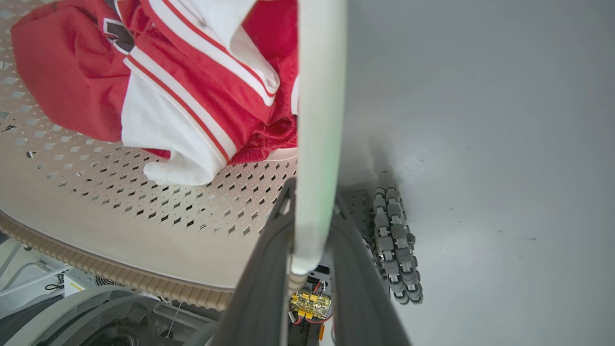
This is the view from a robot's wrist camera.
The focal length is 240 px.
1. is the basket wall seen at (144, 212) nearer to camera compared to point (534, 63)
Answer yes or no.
Yes
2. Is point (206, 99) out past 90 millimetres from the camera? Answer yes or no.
Yes
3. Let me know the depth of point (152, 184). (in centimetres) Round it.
22 centimetres
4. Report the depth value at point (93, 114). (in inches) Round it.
8 inches
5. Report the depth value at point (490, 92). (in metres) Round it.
0.37 metres
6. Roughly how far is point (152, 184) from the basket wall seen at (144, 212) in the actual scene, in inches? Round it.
1 inch
